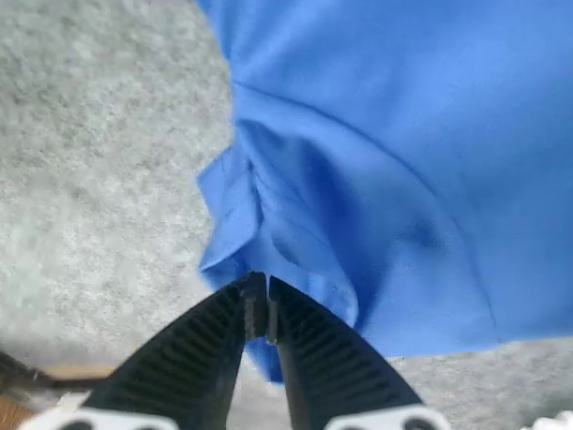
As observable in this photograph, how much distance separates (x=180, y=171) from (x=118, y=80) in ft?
0.113

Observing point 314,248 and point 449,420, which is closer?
point 314,248

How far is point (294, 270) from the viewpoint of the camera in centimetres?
15.5

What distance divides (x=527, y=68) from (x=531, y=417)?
18.1 cm

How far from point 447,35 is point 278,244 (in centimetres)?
8.1

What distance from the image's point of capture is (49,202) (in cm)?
16.4

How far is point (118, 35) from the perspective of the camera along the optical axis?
123mm

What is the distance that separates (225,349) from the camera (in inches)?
3.89

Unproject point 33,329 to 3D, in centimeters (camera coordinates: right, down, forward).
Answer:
(-12.8, 5.8, 21.6)

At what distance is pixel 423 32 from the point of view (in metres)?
0.111

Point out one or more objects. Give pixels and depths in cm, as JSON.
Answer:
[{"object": "blue shirt", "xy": [408, 180], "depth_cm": 13.3}]

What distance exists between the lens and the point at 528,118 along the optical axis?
0.398 feet

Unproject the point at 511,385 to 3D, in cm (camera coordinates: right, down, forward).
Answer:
(10.6, 8.0, 19.7)

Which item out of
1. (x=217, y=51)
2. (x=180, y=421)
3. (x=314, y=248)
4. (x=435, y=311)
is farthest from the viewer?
(x=435, y=311)

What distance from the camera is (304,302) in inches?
4.65

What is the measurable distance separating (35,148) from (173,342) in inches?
3.79

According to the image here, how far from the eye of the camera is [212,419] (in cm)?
8.6

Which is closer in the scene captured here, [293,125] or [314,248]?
[293,125]
